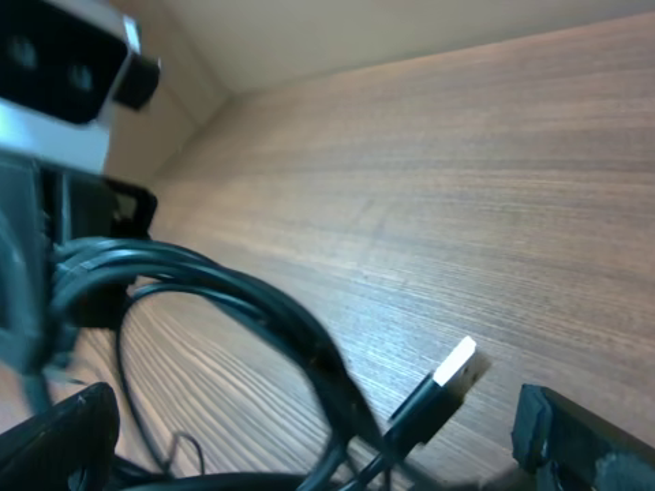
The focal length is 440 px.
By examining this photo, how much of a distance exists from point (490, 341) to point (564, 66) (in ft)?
1.074

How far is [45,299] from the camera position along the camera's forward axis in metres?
0.122

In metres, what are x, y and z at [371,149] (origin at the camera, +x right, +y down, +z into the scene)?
(0.056, -0.121, 0.558)

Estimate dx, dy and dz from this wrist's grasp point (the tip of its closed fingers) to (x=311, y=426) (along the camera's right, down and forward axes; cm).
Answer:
(-1.1, 10.6, 24.9)

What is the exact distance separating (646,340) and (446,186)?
0.224m

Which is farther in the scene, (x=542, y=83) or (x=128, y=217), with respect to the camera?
(x=542, y=83)

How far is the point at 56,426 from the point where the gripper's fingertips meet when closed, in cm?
4.9

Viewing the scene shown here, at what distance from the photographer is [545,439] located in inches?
3.37

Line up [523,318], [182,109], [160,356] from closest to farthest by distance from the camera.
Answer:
[523,318]
[160,356]
[182,109]

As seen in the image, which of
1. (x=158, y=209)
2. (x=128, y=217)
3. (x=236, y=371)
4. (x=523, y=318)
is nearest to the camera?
(x=128, y=217)

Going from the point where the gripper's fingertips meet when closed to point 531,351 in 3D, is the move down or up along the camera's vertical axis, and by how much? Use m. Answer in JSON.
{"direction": "down", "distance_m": 0.036}

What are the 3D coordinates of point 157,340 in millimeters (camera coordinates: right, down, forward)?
(-205, 115, 531)

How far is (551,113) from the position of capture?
0.429 metres

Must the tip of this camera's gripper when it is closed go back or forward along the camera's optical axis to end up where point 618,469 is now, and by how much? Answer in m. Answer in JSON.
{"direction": "back", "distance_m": 0.029}

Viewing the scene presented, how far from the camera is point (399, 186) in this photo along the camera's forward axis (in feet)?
1.571

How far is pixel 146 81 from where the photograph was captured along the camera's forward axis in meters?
0.176

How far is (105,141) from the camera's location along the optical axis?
0.183 m

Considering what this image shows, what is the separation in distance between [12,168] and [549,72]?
0.496 meters

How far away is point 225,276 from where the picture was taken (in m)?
0.113

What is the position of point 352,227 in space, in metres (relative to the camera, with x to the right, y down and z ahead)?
(0.027, -0.020, 0.478)

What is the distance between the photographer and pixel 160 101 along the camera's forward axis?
930mm

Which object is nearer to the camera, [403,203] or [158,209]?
[403,203]

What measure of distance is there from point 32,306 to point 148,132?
0.889 m

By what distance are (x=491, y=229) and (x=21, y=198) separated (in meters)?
0.335

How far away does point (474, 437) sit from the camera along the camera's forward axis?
0.912 ft

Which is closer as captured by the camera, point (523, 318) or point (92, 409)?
point (92, 409)

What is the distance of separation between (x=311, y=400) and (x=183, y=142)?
0.764 metres
